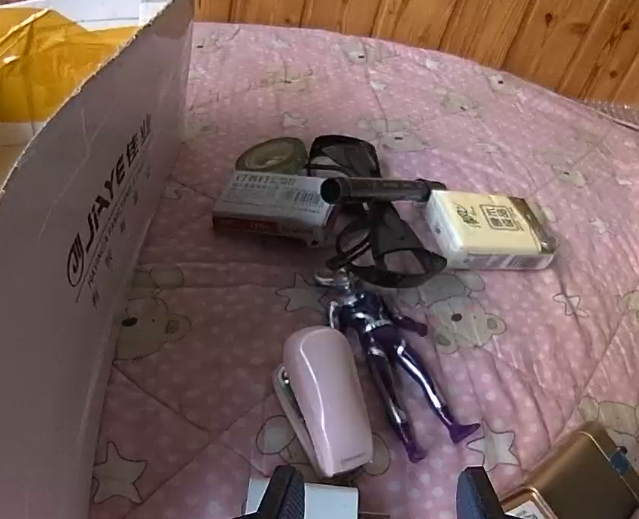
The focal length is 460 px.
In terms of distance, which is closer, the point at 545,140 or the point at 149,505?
the point at 149,505

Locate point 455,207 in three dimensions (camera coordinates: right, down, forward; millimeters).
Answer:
(85, -35, 288)

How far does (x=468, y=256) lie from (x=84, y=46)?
292mm

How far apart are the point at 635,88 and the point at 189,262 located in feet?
2.374

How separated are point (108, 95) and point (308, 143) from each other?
216 millimetres

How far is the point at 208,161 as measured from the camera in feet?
1.052

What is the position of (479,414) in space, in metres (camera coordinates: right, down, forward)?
(0.079, 0.075, 0.211)

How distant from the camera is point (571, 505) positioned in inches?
6.21

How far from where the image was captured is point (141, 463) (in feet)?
0.560

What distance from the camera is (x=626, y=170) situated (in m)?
0.457

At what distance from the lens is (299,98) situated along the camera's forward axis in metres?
0.407

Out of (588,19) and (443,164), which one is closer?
(443,164)

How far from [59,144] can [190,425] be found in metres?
0.127

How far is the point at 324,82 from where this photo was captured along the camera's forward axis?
0.438 metres

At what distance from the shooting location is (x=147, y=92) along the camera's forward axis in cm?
20.0

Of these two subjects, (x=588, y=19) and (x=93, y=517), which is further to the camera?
(x=588, y=19)

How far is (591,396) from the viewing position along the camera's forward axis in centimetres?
22.9

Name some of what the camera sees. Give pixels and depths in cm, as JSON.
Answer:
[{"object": "black pen", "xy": [377, 189], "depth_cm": 25.9}, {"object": "tape roll", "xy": [272, 156], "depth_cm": 31.0}, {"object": "gold tin", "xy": [581, 493], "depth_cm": 16.1}, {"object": "pink stapler", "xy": [327, 399], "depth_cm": 18.2}, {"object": "white cardboard box", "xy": [27, 282], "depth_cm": 11.2}]
